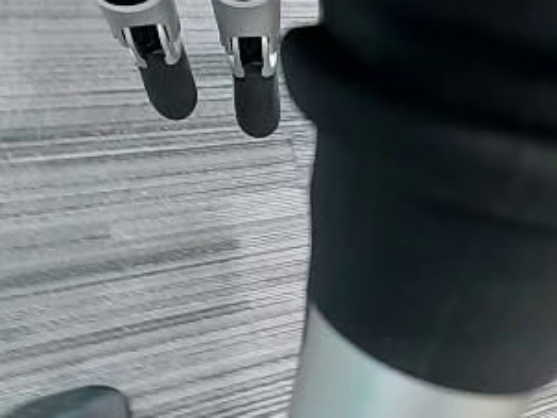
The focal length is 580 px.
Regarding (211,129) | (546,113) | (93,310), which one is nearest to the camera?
(546,113)

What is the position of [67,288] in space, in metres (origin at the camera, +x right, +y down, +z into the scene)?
(-0.203, 0.077, 0.554)

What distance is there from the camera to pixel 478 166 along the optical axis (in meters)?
0.07

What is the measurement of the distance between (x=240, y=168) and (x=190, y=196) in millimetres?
65

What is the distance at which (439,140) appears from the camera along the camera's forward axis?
6.5 cm

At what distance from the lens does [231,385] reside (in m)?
0.57

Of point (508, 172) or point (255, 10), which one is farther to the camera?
point (255, 10)

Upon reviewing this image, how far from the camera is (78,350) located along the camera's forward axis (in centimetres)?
54.3

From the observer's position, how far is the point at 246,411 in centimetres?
57.3

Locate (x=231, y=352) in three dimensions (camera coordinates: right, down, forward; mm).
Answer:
(-48, 148, 584)

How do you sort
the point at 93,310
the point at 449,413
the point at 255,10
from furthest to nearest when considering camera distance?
the point at 93,310 → the point at 255,10 → the point at 449,413

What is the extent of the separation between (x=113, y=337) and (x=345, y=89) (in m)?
0.53

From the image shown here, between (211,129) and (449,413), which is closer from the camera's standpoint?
(449,413)

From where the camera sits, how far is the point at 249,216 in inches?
24.76

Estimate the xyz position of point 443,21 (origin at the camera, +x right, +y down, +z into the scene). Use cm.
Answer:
(1.8, -2.0, 6.4)

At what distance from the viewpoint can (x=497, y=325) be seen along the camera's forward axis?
8.7cm

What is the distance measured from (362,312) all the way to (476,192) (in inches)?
1.32

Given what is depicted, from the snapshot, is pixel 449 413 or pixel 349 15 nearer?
pixel 349 15

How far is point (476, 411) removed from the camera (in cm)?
9.4

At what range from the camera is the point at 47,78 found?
0.60 meters

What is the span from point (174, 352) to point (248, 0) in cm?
46.6

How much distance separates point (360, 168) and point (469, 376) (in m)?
0.04

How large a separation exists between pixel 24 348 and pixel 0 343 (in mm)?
21
